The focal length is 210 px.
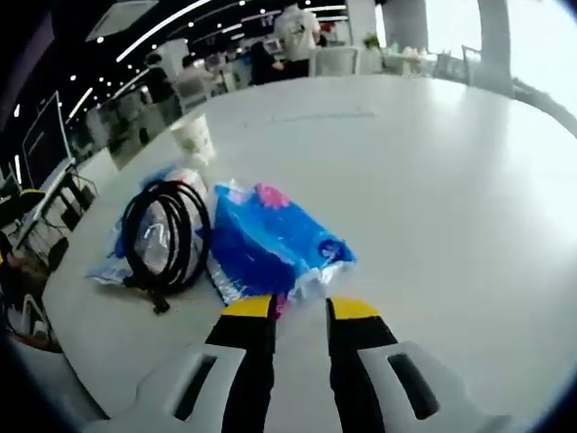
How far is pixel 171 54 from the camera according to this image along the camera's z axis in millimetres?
3080

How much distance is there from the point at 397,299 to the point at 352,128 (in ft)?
0.95

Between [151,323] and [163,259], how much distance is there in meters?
0.07

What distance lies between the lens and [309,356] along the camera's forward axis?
11.2 cm

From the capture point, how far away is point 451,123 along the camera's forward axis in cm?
29.1

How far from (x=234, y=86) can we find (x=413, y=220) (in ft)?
12.54

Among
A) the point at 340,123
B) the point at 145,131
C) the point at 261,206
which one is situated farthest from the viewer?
the point at 145,131

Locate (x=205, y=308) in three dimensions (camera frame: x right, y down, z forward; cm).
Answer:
(-6.9, 7.7, 15.0)

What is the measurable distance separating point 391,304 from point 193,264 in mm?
168

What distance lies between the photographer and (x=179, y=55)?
325.4cm

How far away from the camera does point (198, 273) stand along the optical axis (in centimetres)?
16.4

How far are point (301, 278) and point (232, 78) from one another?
150.63 inches

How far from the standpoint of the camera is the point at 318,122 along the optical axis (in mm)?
361

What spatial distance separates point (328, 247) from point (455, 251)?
0.374 ft

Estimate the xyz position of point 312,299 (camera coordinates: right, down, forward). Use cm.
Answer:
(1.6, 5.9, 13.8)

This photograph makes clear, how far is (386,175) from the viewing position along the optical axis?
0.22m

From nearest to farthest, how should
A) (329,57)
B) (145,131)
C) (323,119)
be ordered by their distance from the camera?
(323,119)
(329,57)
(145,131)

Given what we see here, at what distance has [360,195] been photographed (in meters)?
0.20

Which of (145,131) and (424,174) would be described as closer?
(424,174)

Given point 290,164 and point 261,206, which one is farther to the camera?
point 290,164

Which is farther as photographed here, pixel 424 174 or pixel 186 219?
pixel 424 174

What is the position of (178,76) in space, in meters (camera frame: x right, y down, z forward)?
(-1.561, -1.901, 2.082)

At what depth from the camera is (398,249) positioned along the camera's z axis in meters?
0.15
